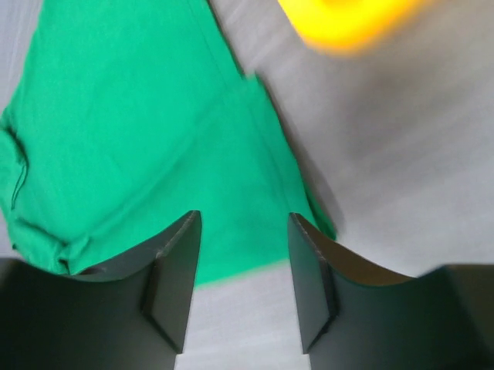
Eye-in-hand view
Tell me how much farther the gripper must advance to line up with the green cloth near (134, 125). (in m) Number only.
0.133
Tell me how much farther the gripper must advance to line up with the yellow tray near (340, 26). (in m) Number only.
0.021
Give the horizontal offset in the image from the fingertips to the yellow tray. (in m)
right 0.033
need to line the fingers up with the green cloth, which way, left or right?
left
